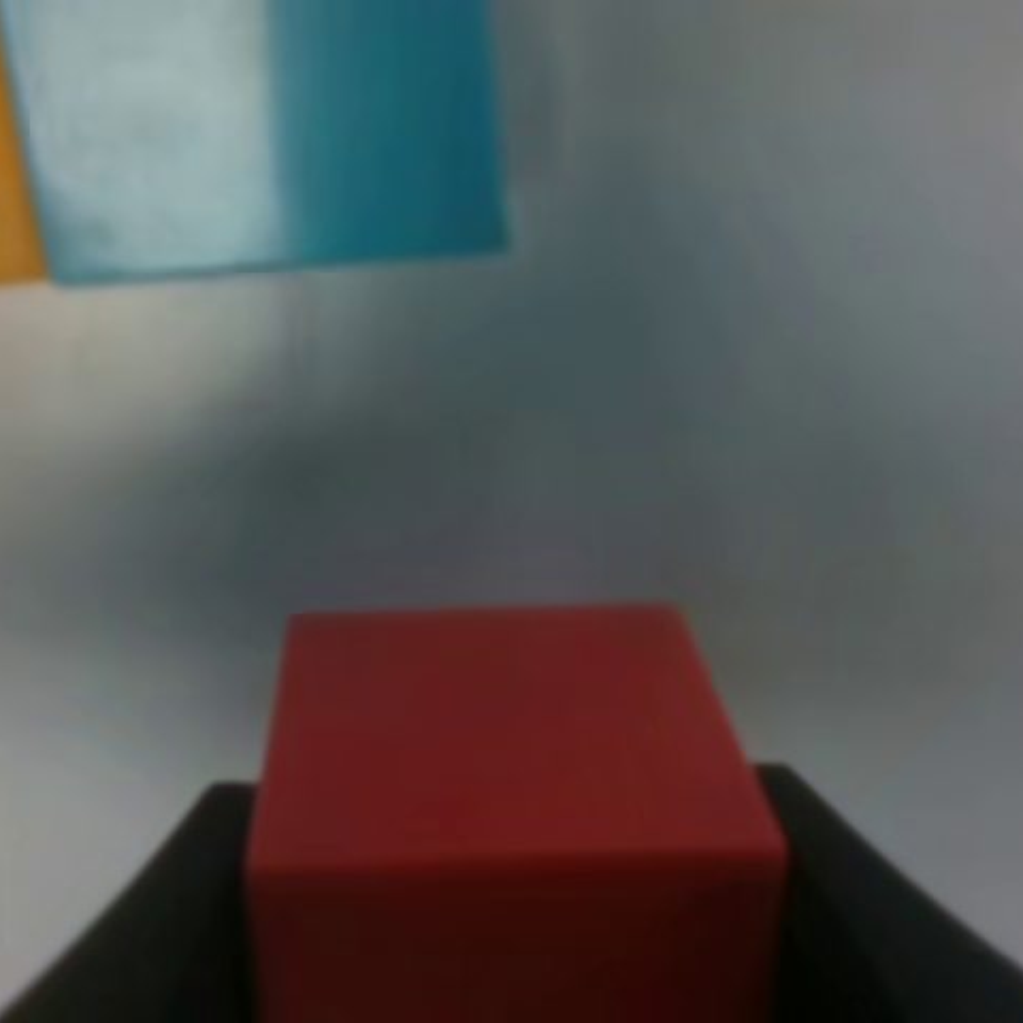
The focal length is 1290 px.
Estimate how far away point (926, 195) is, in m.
0.144
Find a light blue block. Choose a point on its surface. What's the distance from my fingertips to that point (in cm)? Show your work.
Where the fingertips would meet: pixel (470, 836), depth: about 12.0 cm
Light blue block: pixel (214, 137), depth: about 11.7 cm
Forward = object depth - fingertip depth = 11.7 - 12.0 = -0.3 cm
Right of the fingertips: about -2.3 cm
Down from the fingertips: about -6.4 cm
Straight-line distance = sqrt(forward^2 + right^2 + down^2) = sqrt((-0.3)^2 + (-2.3)^2 + (-6.4)^2) = 6.8 cm
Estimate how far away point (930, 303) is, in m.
0.146
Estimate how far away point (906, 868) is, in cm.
11.1
